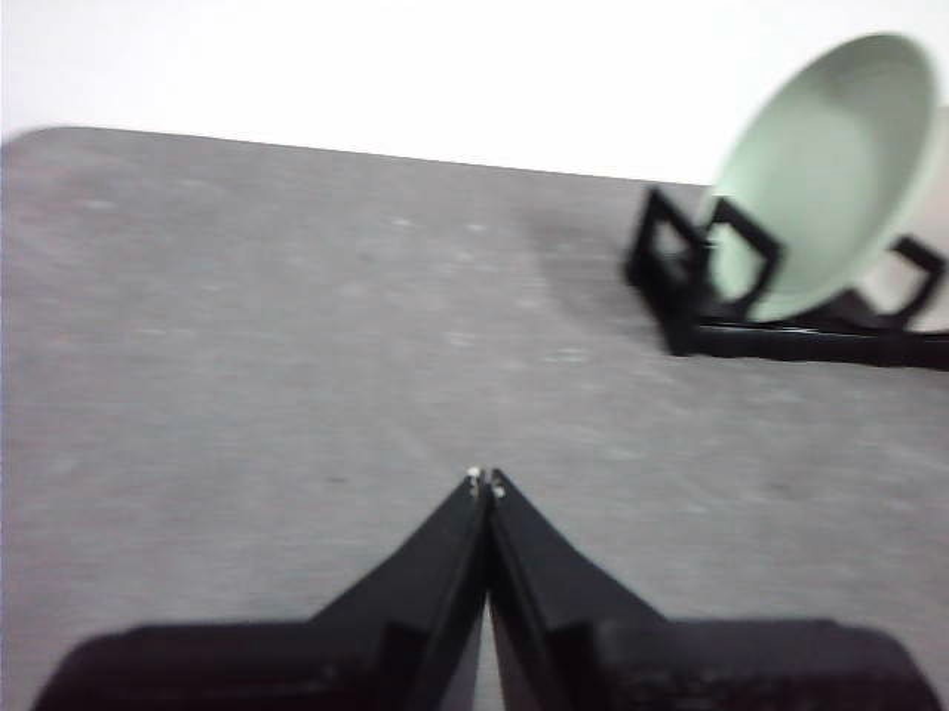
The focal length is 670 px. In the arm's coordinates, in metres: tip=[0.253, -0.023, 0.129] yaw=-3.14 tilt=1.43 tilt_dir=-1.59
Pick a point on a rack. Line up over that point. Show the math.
Rack: pixel (786, 328)
Going straight down, the gripper lands: below the image
Error right in the image: about 0.219 m
Error up in the image: about 0.308 m
Image right, in the arm's axes = (cos(yaw), sin(yaw)) = (cos(-3.14), sin(-3.14)) = (-1.000, -0.002)
Image up, in the arm's axes = (-sin(yaw), cos(yaw)) = (0.002, -1.000)
Move = error right * image right + error up * image up = 0.219 * (-1.000, -0.002) + 0.308 * (0.002, -1.000) = (-0.218, -0.308) m
Goal = tip + move = (0.253, -0.023) + (-0.218, -0.308) = (0.035, -0.331) m
Length of the move = sqrt((-0.218)^2 + (-0.308)^2) = 0.377 m
Lined up already (within 0.02 m)? 0.377 >= 0.02, so no
